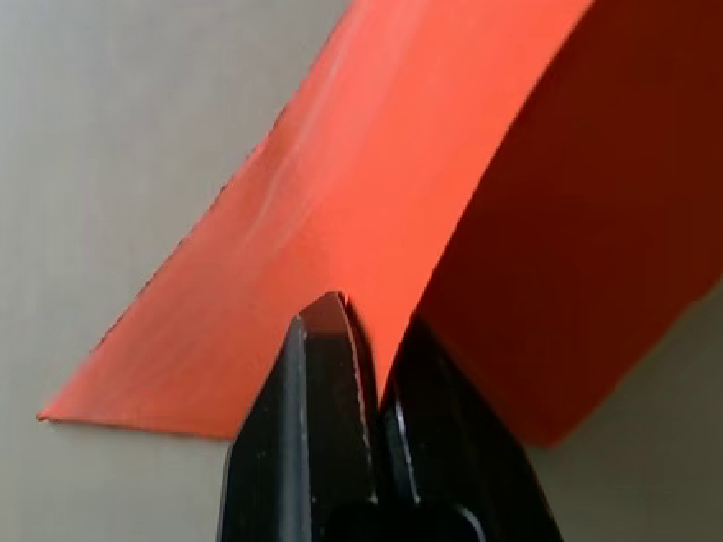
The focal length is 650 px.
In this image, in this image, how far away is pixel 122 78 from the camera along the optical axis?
0.463ft

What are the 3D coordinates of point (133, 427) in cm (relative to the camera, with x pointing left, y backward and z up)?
(4.5, -12.6, -3.1)

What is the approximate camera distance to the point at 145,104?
138 millimetres

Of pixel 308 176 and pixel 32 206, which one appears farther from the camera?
pixel 32 206

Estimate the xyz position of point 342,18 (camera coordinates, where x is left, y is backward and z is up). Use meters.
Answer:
(0.004, -0.128, 0.050)

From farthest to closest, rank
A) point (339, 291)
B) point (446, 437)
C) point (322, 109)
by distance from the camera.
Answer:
point (322, 109) > point (339, 291) > point (446, 437)

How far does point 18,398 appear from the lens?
136 millimetres

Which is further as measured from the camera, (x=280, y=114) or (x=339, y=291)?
(x=280, y=114)

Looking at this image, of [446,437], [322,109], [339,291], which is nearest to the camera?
[446,437]

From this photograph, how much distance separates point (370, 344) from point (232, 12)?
0.092 m

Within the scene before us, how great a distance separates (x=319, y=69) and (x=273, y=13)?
0.052 ft

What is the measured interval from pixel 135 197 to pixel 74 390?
0.141ft

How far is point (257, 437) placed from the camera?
0.066 m

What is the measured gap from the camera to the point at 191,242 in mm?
131

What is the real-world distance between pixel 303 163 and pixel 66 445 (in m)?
0.077

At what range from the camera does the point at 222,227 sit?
5.07 inches

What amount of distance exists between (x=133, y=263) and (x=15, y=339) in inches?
1.39

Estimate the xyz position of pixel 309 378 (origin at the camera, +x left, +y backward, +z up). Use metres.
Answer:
(0.006, -0.070, -0.012)

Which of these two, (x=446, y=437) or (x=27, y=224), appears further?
(x=27, y=224)

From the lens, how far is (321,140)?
0.118m

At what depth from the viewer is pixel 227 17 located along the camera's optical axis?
13.7 cm

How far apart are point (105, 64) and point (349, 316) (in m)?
0.097

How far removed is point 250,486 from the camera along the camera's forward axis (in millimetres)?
62
